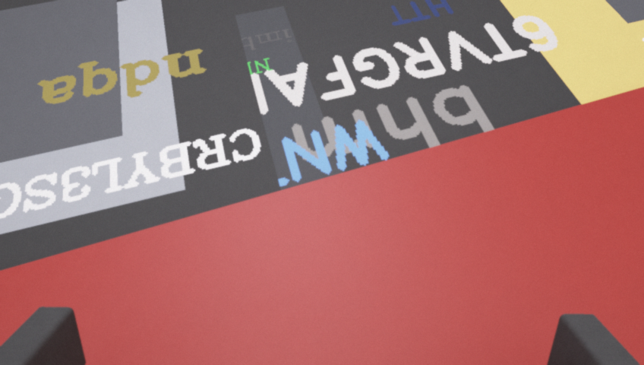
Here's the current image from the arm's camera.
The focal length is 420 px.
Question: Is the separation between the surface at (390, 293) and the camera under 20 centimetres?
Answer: Yes

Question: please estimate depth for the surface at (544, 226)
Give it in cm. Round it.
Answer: Around 12 centimetres

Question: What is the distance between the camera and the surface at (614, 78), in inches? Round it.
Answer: Around 6 inches

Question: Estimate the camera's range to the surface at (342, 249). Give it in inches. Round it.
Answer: Around 4 inches

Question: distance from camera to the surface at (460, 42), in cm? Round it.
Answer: Around 16 centimetres

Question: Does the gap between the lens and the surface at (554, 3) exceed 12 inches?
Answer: No

